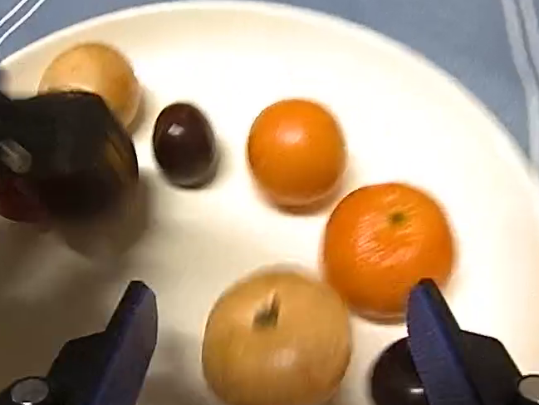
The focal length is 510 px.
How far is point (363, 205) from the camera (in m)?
0.159
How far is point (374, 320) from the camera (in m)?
0.166
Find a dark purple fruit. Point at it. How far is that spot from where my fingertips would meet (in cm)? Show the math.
Where the fingertips would meet: pixel (290, 303), depth ≈ 12.9 cm
Dark purple fruit: pixel (183, 133), depth ≈ 18.7 cm
Ahead = object depth - fingertip depth = 18.7 - 12.9 = 5.8 cm
Right of the fingertips ≈ -3.9 cm
Down from the fingertips ≈ -4.7 cm
Distance = √(ahead² + right² + down²) = √(5.8² + (-3.9)² + (-4.7)²) = 8.4 cm
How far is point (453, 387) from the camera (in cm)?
8.5
